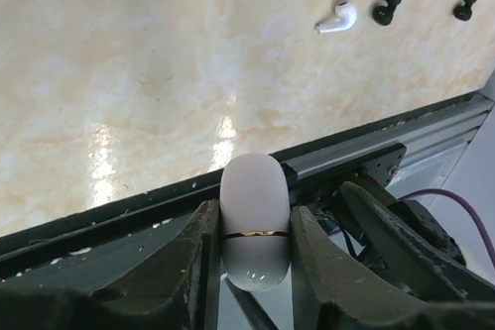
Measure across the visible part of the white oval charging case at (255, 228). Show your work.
Physical size: about 4.3 cm
Opposite edges: (252, 153), (259, 290)
Apparent size = sqrt((259 - 252)^2 + (290 - 153)^2) = 137 px
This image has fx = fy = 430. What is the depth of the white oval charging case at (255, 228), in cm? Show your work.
Depth = focal length * physical size / apparent size = 430 * 4.3 / 137 = 13.5 cm
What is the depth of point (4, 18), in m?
0.186
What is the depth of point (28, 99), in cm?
21.6
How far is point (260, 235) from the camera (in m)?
0.128
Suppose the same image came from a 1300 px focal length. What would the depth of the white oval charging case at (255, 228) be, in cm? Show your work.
Depth = focal length * physical size / apparent size = 1300 * 4.3 / 137 = 40.8 cm
